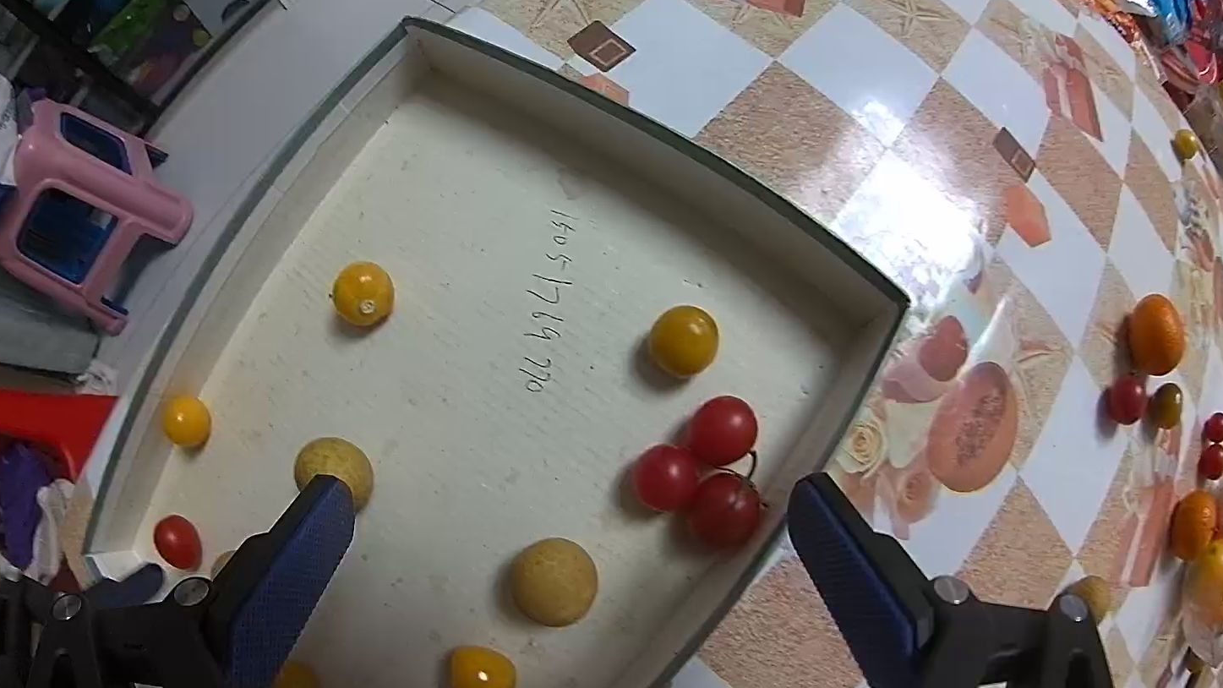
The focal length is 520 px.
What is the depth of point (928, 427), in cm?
15.5
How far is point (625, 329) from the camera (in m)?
0.171
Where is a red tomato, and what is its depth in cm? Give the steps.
Position in the image: (720, 435)
Edges: (696, 456), (748, 405)
Size in pixels = √((748 - 696)² + (456 - 405)²) = 73 px
Physical size ≈ 2.1 cm
Distance = focal length · physical size / size in pixels = 520 · 2.1 / 73 = 15.0 cm
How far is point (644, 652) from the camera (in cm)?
14.8
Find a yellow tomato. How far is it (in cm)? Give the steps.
Position in the image: (683, 340)
Edges: (659, 365), (709, 314)
Size in pixels = √((709 - 659)² + (365 - 314)²) = 71 px
Physical size ≈ 2.2 cm
Distance = focal length · physical size / size in pixels = 520 · 2.2 / 71 = 16.1 cm
